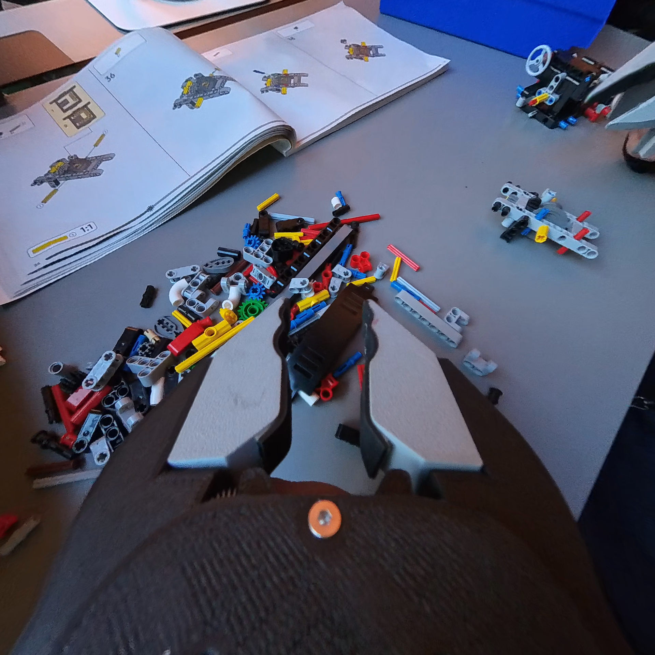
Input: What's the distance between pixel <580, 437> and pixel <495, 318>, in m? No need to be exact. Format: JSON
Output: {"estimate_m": 0.09}
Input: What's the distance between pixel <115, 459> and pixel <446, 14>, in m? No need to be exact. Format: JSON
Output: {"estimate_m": 0.60}
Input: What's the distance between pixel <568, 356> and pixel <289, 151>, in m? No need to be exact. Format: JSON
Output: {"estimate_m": 0.29}
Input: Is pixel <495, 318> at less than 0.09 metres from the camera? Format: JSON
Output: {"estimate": false}
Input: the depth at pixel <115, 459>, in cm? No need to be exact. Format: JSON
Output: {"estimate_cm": 6}
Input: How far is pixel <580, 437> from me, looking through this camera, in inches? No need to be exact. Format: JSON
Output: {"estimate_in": 7}
